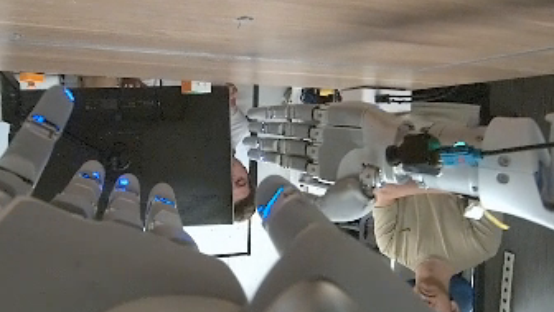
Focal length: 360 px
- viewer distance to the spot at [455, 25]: 0.391 m
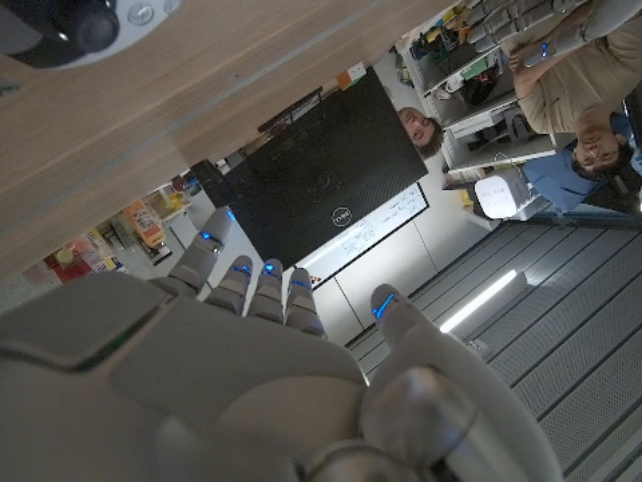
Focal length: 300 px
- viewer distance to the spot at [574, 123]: 1.443 m
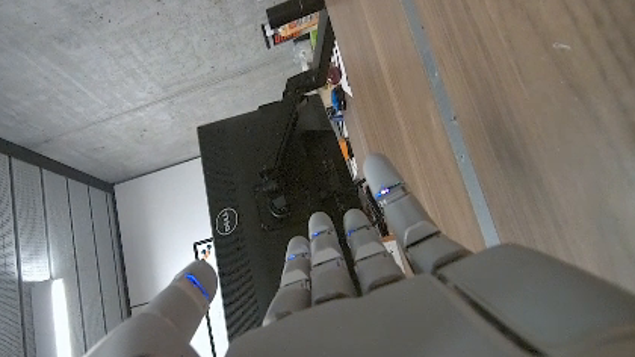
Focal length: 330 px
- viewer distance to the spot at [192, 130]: 2.021 m
